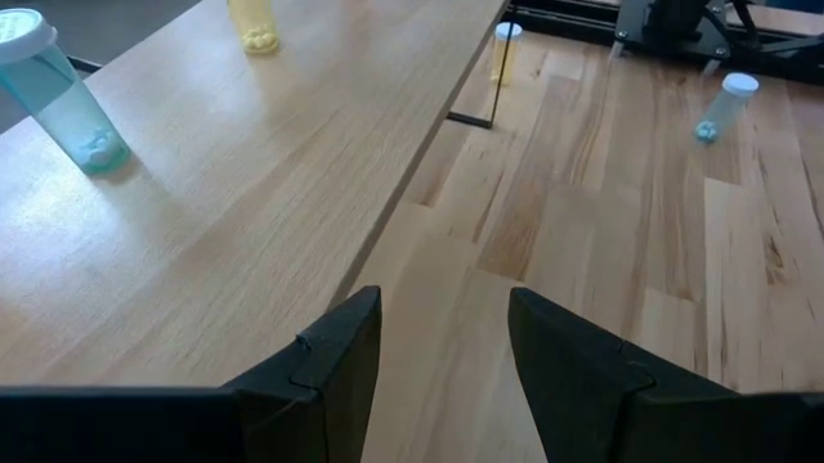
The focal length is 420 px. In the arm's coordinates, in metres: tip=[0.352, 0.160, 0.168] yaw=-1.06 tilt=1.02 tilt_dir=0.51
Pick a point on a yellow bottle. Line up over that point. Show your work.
Yellow bottle: pixel (254, 25)
Going straight down, the gripper lands at: (437, 455)
Offset right in the image: about -0.103 m
Offset up in the image: about 0.193 m
Image right, in the arm's axes = (cos(yaw), sin(yaw)) = (cos(-1.06), sin(-1.06)) = (0.489, -0.872)
Image up, in the arm's axes = (-sin(yaw), cos(yaw)) = (0.872, 0.489)
Move = offset right * image right + offset up * image up = -0.103 * (0.489, -0.872) + 0.193 * (0.872, 0.489) = (0.118, 0.184) m
New position = tip + move = (0.352, 0.160) + (0.118, 0.184) = (0.470, 0.344) m
Length of the move = sqrt(0.118^2 + 0.184^2) = 0.219 m
Lined up before the move (within 0.02 m)? 0.219 >= 0.02, so no
